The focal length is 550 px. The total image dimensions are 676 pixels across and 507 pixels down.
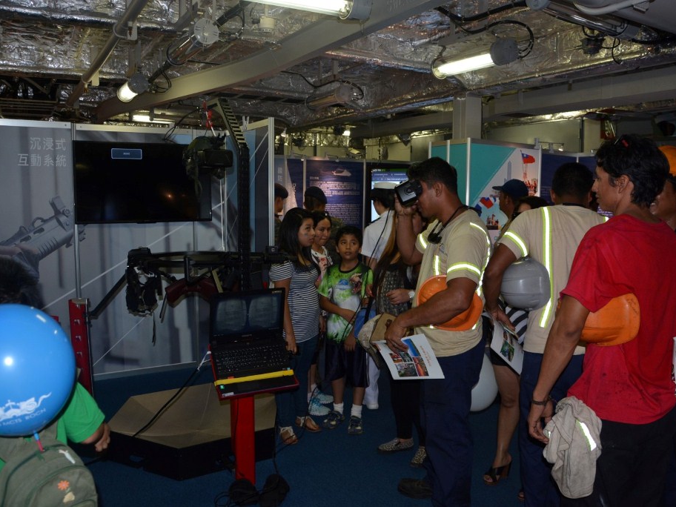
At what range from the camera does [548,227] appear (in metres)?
2.38

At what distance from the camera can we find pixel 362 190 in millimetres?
8646

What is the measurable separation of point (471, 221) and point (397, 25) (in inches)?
125

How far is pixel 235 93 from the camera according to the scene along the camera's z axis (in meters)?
7.83

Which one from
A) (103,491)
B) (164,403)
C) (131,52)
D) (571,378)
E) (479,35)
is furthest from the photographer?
(131,52)

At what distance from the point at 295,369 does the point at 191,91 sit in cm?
368

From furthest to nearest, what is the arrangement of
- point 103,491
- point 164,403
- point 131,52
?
point 131,52
point 164,403
point 103,491

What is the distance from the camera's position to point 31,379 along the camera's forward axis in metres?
1.09

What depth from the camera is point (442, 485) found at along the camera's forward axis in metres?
2.41

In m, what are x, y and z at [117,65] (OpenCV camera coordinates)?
(-2.51, -2.14, 6.32)

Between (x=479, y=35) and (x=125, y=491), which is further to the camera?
(x=479, y=35)

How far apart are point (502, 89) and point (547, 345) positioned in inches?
189

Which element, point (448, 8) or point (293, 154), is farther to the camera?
point (293, 154)

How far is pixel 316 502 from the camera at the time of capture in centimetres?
299

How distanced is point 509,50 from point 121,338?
4.10 m

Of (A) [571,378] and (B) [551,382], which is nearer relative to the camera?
(B) [551,382]

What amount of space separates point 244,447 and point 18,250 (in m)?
2.86

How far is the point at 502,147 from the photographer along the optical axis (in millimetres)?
5880

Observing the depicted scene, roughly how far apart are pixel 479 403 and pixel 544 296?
1.39m

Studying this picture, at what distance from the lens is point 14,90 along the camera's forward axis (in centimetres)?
783

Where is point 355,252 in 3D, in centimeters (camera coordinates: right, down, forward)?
(12, -1, 387)

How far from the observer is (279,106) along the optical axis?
29.9 ft

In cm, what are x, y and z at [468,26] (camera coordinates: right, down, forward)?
(111, -194, 473)
